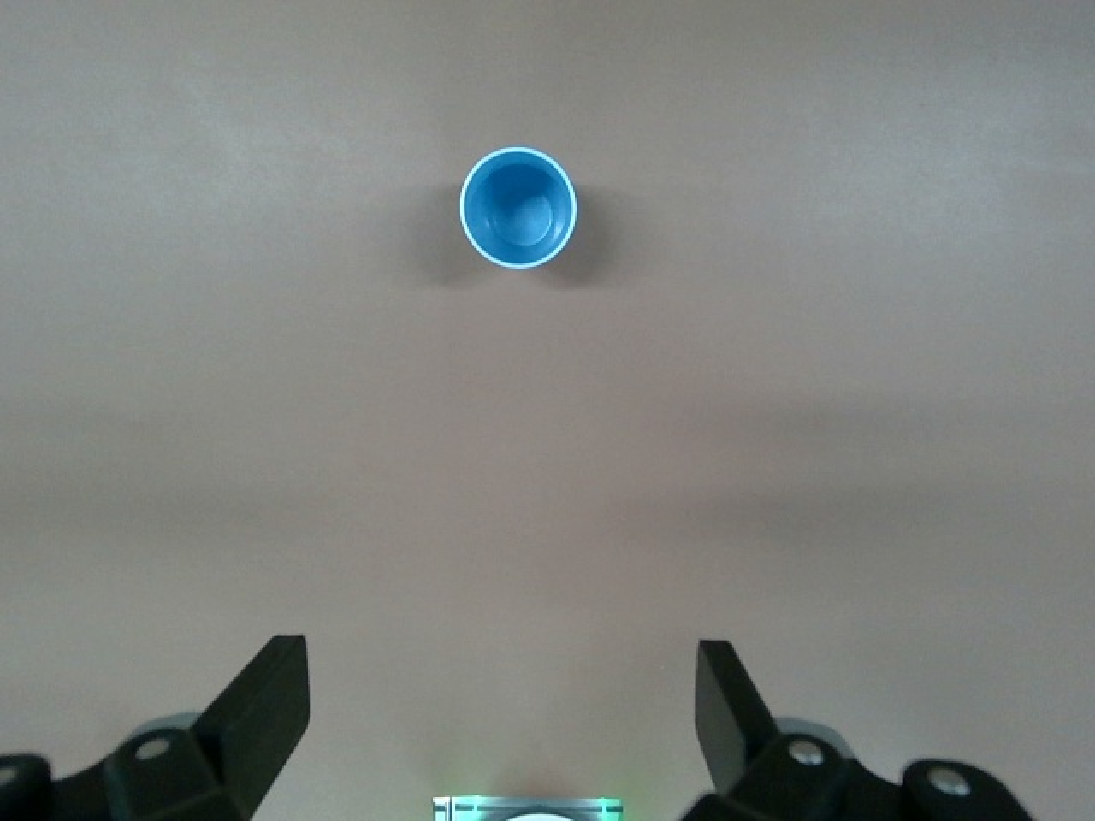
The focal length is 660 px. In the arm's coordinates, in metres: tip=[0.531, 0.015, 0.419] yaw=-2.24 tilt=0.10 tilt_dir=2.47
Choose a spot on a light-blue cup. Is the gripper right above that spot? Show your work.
Light-blue cup: at (519, 200)
Spot straight below the gripper: (534, 379)
Gap right in the image: about -0.010 m
Gap up in the image: about 0.149 m
Image right, in the arm's axes = (cos(yaw), sin(yaw)) = (cos(-2.24), sin(-2.24)) = (-0.620, -0.784)
Image up, in the arm's axes = (-sin(yaw), cos(yaw)) = (0.784, -0.620)
Move = gap right * image right + gap up * image up = -0.010 * (-0.620, -0.784) + 0.149 * (0.784, -0.620) = (0.123, -0.085) m
New position = tip + move = (0.531, 0.015) + (0.123, -0.085) = (0.654, -0.070) m
Length of the move = sqrt(0.123^2 + (-0.085)^2) = 0.150 m
Lined up (within 0.02 m)? 0.150 >= 0.02, so no
